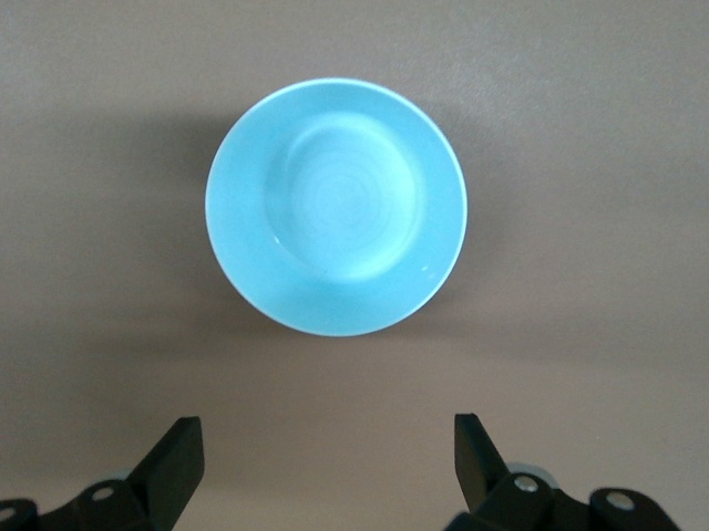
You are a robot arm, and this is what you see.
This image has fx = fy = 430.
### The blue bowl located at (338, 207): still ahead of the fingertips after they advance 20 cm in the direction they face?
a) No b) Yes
a

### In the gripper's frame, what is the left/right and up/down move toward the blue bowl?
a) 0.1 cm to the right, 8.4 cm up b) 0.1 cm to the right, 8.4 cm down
a

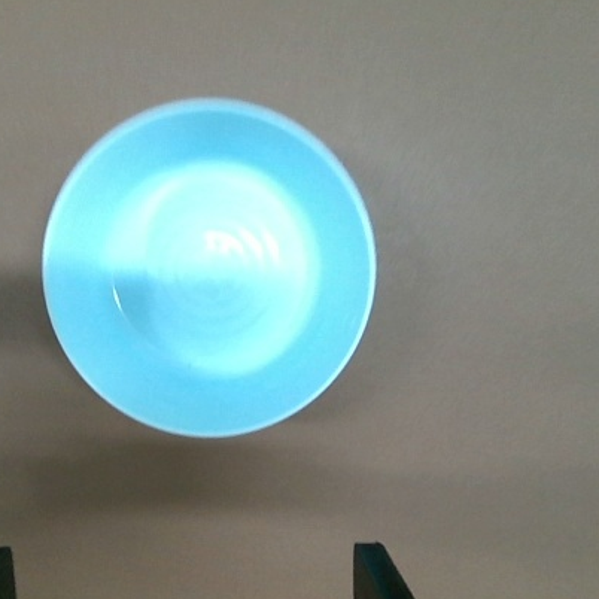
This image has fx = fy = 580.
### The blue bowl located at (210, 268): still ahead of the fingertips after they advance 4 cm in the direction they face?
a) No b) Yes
b

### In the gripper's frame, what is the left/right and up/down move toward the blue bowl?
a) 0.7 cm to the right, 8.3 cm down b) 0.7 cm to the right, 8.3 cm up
b

